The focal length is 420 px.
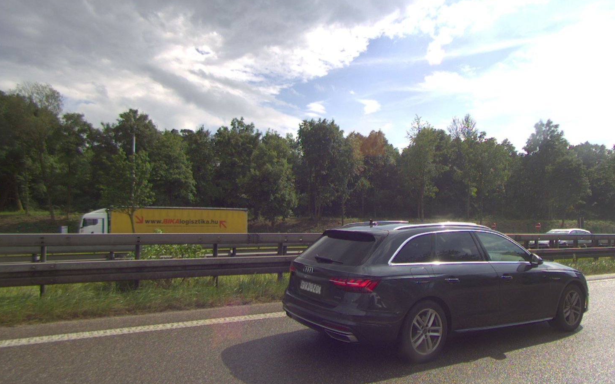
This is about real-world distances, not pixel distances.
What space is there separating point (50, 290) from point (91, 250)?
2663 mm

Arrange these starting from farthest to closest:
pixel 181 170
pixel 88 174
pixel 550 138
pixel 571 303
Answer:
pixel 550 138 > pixel 88 174 > pixel 181 170 > pixel 571 303

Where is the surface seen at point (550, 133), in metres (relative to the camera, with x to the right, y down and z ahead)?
(45.06, -10.51, 76.98)

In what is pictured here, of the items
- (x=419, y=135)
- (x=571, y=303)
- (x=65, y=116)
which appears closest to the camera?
(x=571, y=303)

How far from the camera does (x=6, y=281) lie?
5.80 metres

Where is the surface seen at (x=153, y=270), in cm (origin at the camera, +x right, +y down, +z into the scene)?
(-246, 122, 670)

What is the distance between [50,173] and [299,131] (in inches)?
1323

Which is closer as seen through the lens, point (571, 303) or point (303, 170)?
point (571, 303)

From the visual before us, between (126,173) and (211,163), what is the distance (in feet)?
91.4

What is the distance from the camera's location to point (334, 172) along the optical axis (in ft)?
192

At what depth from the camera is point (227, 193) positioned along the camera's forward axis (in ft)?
197

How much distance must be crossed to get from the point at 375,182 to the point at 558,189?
30.7 metres

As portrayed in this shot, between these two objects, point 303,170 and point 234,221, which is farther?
point 303,170

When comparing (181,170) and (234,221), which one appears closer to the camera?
(234,221)

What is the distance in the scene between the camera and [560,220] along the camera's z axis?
69186 millimetres

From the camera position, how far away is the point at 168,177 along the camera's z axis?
178ft

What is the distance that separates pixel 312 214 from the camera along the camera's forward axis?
67.4 meters

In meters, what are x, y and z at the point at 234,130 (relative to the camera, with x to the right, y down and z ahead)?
(-10.56, -8.53, 61.36)

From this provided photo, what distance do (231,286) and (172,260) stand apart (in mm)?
1107

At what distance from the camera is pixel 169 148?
53491mm

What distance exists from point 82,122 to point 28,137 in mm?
8973

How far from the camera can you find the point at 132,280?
6891mm

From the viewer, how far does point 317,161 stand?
62.3m
